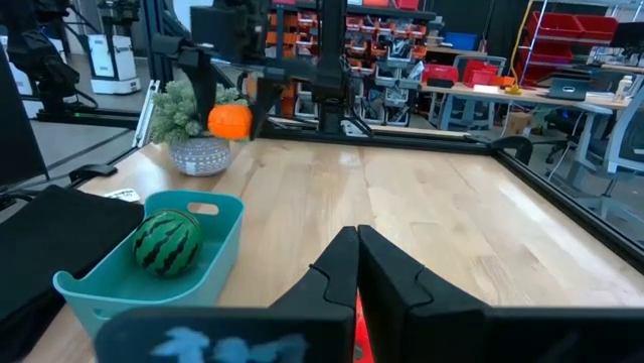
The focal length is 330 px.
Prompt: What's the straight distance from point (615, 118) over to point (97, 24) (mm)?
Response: 4556 mm

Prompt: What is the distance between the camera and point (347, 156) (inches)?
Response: 25.1 in

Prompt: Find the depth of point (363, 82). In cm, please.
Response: 208.7 cm

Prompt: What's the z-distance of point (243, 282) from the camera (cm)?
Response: 31.1 cm

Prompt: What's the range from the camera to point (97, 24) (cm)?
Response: 340.7 cm

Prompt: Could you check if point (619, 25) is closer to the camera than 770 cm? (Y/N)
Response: Y

